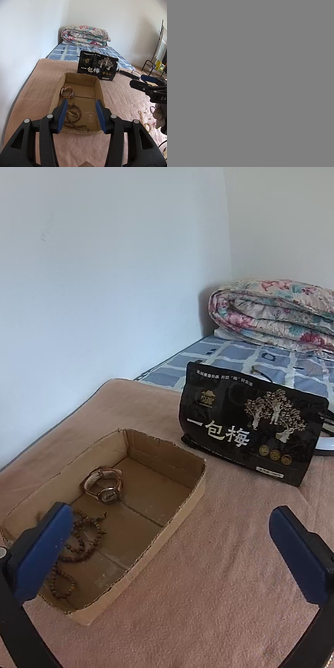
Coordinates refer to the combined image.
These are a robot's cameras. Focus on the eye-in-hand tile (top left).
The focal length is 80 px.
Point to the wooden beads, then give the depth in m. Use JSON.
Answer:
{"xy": [74, 115], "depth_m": 0.269}

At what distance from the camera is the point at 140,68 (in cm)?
186.7

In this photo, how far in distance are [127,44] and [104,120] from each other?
2.036m

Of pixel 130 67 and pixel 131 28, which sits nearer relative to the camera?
pixel 130 67

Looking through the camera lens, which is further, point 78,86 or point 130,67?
point 130,67

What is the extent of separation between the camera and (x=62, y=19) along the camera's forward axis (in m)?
0.932

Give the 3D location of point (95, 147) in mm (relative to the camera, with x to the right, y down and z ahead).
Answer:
(42, 212, 197)

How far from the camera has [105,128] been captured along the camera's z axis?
7.1cm

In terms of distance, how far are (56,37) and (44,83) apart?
779 mm

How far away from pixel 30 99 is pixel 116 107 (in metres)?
0.394

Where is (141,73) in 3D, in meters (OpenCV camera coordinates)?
(1.474, -0.234, 1.599)

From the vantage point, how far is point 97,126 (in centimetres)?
25.2

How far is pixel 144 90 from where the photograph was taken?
125 mm

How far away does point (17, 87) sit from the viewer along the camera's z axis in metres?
0.281

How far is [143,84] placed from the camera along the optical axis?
0.428ft

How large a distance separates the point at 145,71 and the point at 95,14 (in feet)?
6.443

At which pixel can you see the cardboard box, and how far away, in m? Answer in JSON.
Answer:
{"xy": [100, 93], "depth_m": 0.317}

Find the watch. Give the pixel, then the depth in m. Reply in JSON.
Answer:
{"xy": [67, 93], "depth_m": 0.349}

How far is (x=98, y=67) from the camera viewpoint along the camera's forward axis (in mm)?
454
